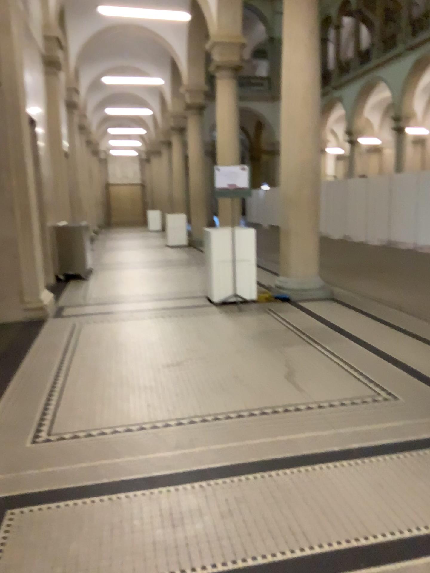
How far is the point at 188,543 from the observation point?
1.94 meters

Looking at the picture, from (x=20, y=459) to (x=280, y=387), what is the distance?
1793mm

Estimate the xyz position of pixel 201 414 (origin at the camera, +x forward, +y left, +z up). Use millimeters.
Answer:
(3082, 94, -848)

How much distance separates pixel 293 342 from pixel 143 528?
8.90 feet

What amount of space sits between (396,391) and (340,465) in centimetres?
109

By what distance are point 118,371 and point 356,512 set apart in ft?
7.57

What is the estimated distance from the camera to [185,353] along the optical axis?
4262 mm

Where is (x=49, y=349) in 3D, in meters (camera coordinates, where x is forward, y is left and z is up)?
(4.50, 1.60, -0.62)

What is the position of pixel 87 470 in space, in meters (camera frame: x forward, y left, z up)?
(2.49, 0.68, -0.98)

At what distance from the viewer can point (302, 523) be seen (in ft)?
6.63

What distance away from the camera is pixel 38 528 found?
2055mm

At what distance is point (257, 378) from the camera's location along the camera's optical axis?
3.64 metres

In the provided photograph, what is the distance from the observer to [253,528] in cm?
201

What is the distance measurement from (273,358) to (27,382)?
2031mm

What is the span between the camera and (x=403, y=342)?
4363mm

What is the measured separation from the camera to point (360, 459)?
8.23 feet

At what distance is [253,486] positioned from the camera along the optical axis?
231cm
